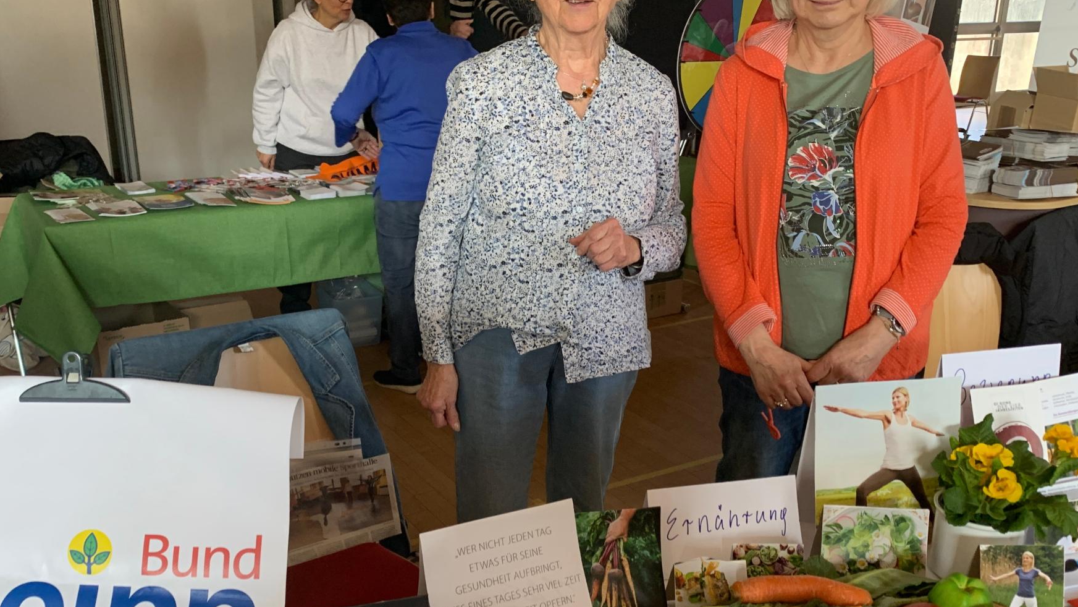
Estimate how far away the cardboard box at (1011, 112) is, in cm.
351.4
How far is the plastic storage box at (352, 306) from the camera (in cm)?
359.4
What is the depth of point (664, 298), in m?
4.051
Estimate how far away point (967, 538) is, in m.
0.978
